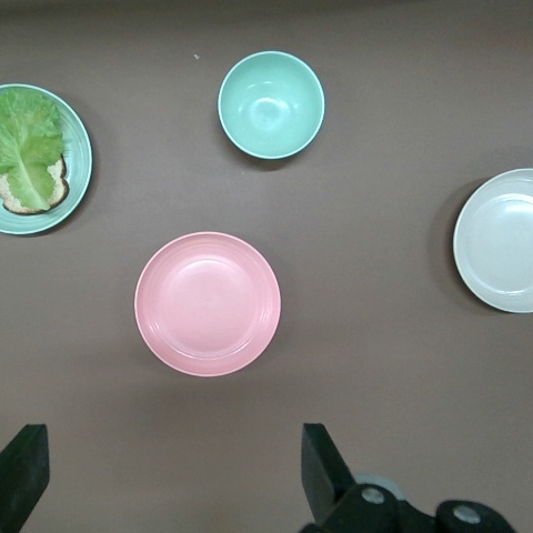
Is the fingertip distance to the pink plate near (208,300) shorter than 22 cm?
[A] No [B] Yes
A
